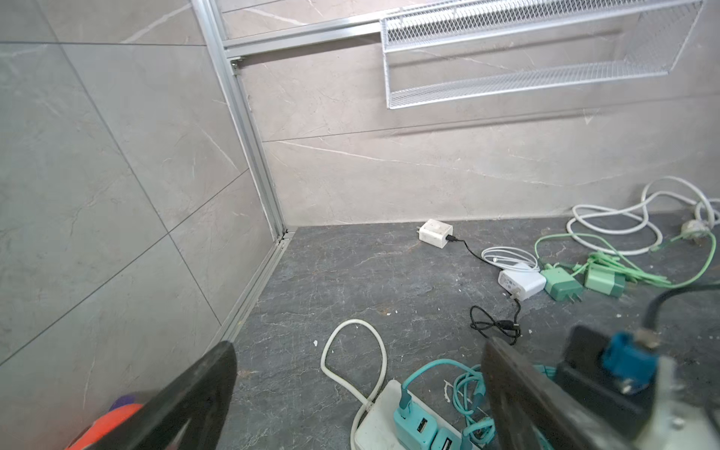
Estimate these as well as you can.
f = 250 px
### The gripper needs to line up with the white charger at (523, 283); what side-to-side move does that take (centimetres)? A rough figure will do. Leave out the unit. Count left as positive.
-27

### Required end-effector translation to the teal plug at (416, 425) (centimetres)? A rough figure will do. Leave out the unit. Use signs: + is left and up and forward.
(-6, -20, +7)

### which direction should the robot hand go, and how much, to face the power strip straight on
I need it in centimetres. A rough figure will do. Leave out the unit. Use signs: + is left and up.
(-2, -25)

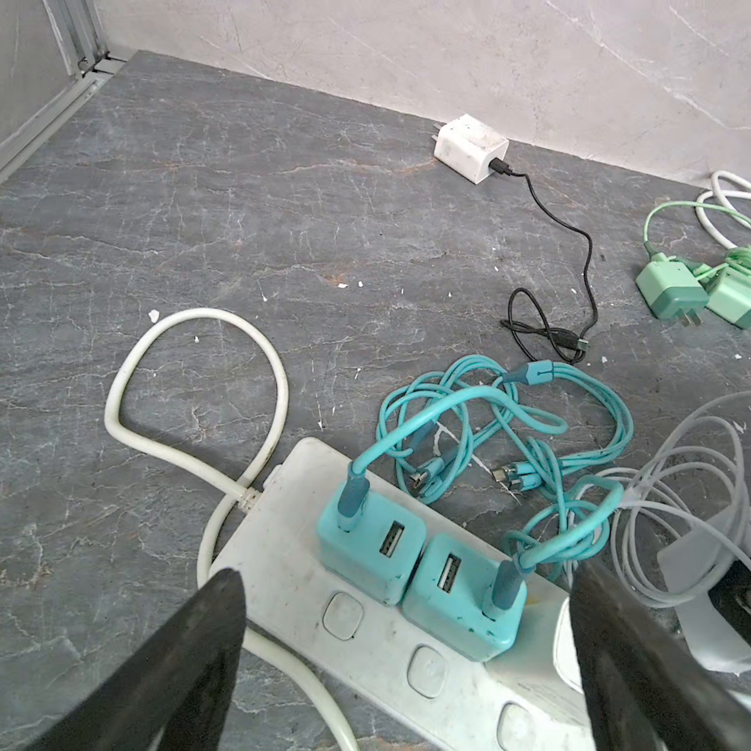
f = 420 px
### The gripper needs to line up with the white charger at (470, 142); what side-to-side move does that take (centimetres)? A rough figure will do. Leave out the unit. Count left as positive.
-7

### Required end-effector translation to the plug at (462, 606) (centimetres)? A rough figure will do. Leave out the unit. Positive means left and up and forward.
(-2, -6, +4)

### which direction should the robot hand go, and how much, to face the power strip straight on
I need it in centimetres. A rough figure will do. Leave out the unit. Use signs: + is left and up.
(-1, -11)

